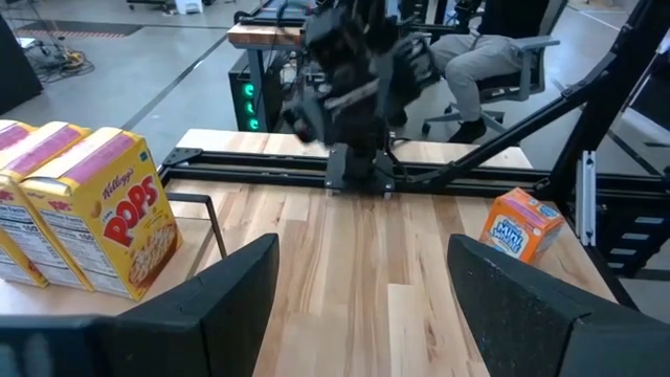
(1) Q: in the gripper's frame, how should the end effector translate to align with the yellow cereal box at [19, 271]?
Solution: 27.3 cm to the left, 10.1 cm down
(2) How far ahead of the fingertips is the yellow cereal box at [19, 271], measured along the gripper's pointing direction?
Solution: 14.0 cm
